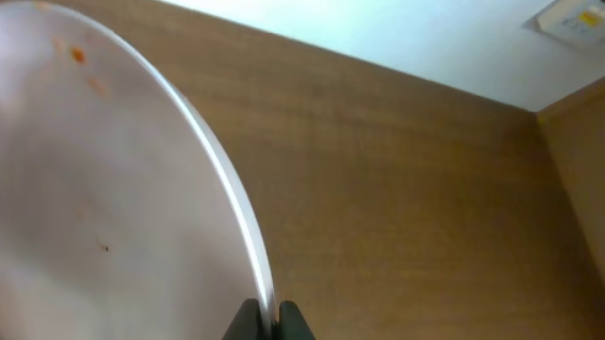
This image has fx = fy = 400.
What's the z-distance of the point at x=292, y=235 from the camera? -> 37.5 cm
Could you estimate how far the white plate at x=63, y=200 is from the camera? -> 13.5 cm
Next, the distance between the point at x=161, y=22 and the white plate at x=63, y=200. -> 31.9 cm
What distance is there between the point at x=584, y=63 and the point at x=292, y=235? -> 54.6 cm
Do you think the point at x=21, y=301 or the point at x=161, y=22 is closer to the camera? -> The point at x=21, y=301
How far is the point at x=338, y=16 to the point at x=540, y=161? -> 43.6 cm
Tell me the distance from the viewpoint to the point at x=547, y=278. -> 55.5 cm
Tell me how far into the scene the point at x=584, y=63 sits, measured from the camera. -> 63.0 cm
